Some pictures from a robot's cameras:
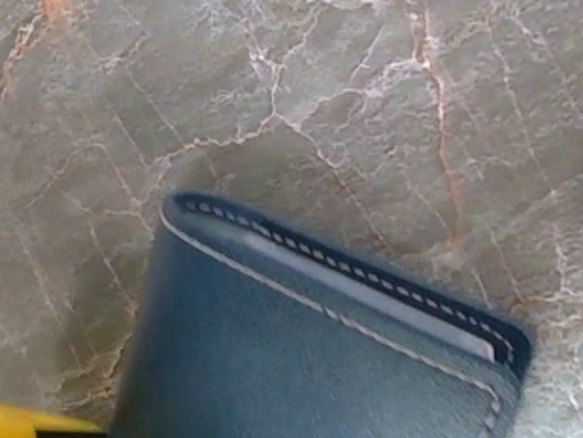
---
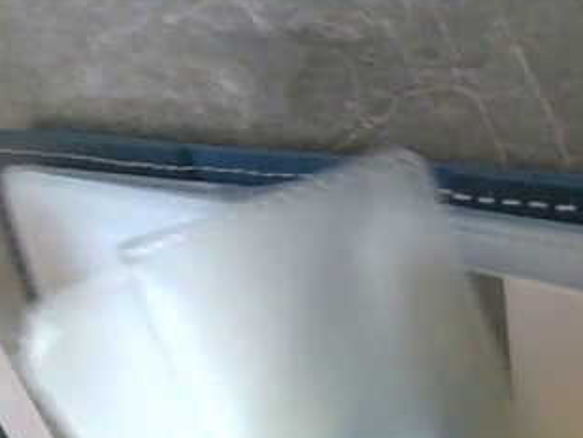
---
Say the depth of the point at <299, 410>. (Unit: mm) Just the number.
101

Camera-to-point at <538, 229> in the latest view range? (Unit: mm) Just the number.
77

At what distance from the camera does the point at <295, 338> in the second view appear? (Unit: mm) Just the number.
98

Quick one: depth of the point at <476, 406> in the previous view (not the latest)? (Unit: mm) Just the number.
115

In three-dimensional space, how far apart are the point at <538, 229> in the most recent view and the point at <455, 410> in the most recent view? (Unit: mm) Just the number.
26

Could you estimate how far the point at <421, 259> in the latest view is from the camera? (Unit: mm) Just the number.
86

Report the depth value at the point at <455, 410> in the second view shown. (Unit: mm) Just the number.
89

